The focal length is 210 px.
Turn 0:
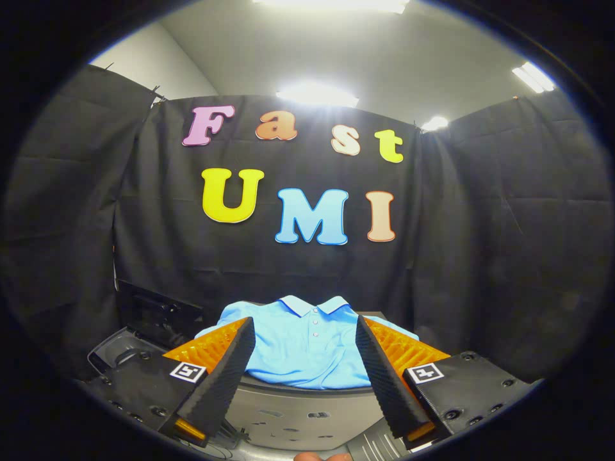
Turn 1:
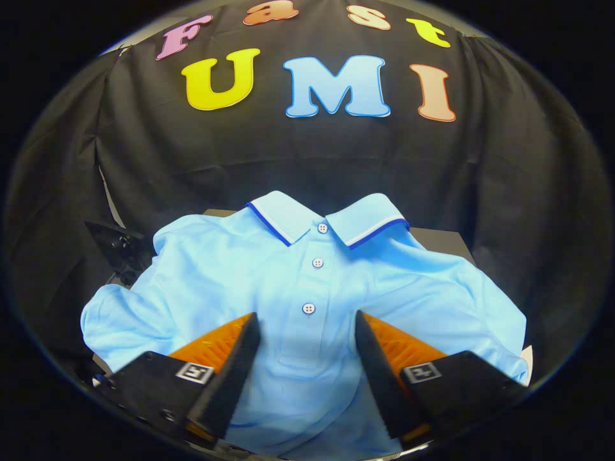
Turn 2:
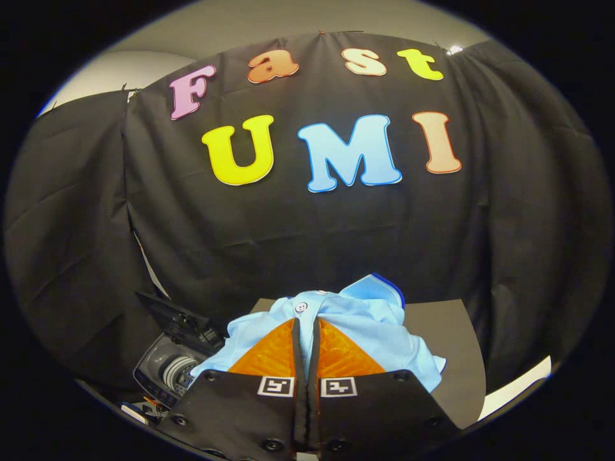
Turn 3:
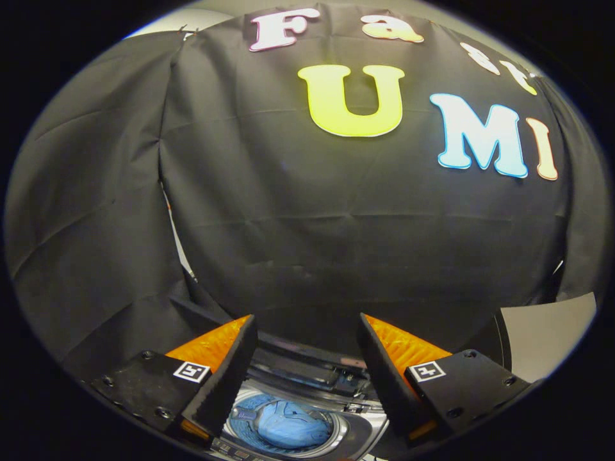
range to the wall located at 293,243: 70.3 cm
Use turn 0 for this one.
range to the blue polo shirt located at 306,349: 29.3 cm
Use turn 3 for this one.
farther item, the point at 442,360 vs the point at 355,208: the point at 355,208
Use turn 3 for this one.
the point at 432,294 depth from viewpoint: 67.1 cm
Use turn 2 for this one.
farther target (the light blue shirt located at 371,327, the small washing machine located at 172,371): the small washing machine
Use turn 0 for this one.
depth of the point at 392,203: 104.3 cm
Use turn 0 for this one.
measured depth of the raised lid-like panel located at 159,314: 41.7 cm
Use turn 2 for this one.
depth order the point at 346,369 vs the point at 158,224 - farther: the point at 158,224
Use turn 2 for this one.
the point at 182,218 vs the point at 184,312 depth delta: 46.6 cm
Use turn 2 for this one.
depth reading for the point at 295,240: 85.1 cm
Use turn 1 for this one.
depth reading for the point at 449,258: 16.4 cm
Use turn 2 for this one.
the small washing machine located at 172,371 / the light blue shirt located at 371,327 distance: 74.6 cm
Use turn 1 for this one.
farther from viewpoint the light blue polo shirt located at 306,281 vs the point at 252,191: the point at 252,191
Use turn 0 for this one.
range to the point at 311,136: 103.7 cm
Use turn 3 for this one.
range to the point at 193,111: 50.6 cm
